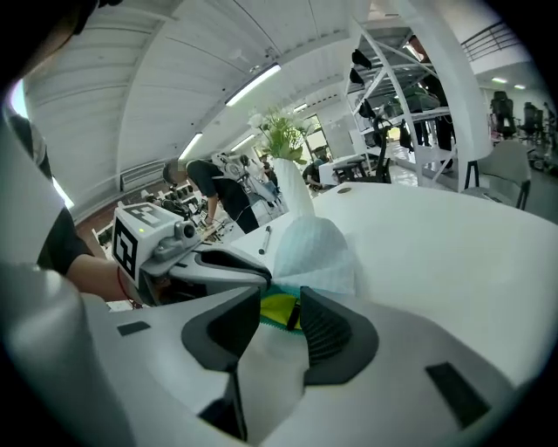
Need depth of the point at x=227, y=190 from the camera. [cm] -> 117.3 centimetres
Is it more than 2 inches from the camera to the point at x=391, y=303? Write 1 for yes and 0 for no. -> 1
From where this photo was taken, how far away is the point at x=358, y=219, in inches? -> 11.6 inches
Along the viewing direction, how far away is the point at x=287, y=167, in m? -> 0.315 metres
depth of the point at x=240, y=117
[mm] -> 3193 millimetres
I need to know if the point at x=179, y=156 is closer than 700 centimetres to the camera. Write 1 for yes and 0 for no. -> 1
